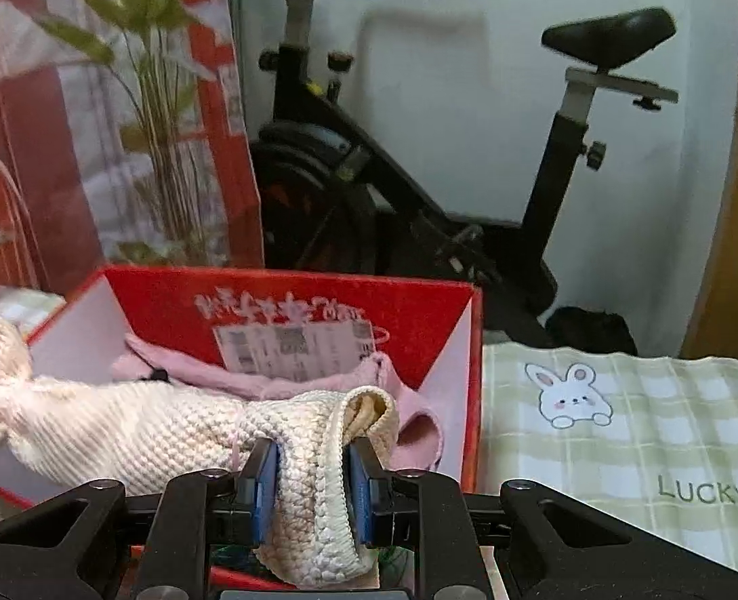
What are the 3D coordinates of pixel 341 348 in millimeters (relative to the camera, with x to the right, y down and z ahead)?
(-21, 36, 378)

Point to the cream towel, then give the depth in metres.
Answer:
(147,434), 0.132 metres

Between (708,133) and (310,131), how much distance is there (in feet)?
2.680

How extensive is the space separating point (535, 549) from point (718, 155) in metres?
0.832

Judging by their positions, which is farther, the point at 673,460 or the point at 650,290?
the point at 650,290

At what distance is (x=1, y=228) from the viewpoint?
595mm

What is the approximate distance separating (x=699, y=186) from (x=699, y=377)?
0.525 meters

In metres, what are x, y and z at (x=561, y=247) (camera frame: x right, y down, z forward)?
(0.494, -0.137, 1.231)

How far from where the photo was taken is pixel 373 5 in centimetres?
115.7

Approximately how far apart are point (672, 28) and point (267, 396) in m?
0.800

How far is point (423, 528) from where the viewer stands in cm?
7.4

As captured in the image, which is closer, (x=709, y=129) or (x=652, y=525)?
(x=652, y=525)

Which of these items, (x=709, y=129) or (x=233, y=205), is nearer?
(x=709, y=129)

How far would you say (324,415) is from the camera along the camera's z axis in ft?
0.441

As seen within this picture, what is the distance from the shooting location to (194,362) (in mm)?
392

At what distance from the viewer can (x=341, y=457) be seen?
12.3cm

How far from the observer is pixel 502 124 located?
1.154 metres

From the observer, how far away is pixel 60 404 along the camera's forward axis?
0.466 feet
